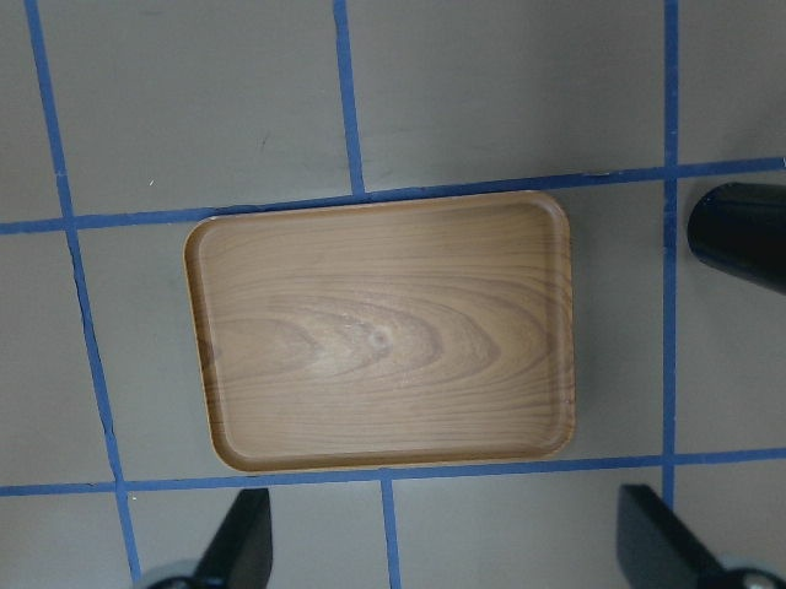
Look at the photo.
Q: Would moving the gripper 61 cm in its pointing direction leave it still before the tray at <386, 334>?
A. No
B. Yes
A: A
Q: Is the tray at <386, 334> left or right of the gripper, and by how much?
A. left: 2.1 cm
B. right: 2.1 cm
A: A
